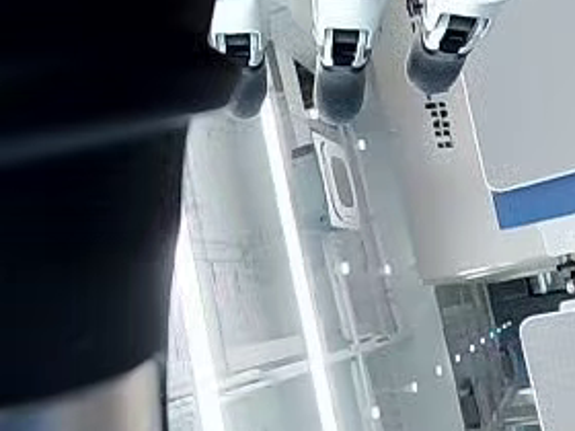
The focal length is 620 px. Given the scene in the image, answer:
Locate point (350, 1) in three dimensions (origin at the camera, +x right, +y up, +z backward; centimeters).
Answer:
(1.5, 5.3, -15.9)

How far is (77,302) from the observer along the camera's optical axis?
0.061m

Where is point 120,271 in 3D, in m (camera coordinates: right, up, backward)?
(-0.018, -0.006, -0.064)

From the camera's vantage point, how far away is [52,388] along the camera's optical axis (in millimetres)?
62

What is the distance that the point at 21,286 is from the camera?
5.8 cm

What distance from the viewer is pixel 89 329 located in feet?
0.207

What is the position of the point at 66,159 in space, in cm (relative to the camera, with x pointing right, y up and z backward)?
(-2.1, 0.5, -5.7)

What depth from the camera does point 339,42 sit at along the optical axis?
0.566 feet

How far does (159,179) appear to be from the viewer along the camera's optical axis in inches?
2.54

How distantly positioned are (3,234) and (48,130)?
0.44 inches

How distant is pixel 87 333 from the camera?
0.207 ft

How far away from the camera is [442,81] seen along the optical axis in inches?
6.47

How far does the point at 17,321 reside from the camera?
0.059m
